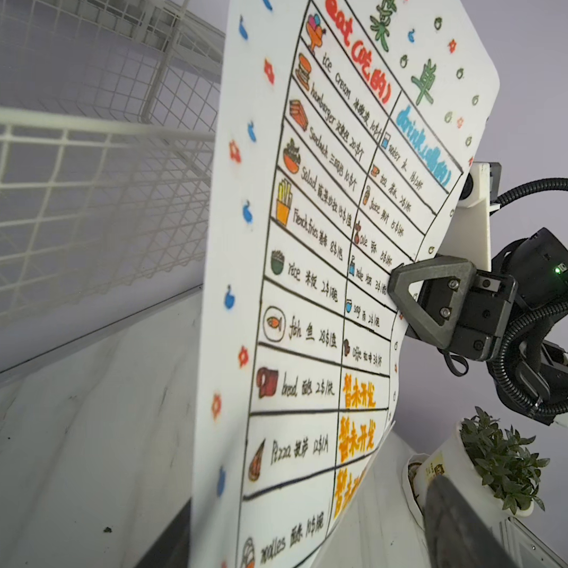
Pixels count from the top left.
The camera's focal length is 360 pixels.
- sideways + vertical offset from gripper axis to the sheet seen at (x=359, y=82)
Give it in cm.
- Move 1.2 centimetres to the right and 9.4 centimetres up to align with the sheet seen at (x=359, y=82).
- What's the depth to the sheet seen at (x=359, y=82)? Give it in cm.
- 15.3 centimetres.
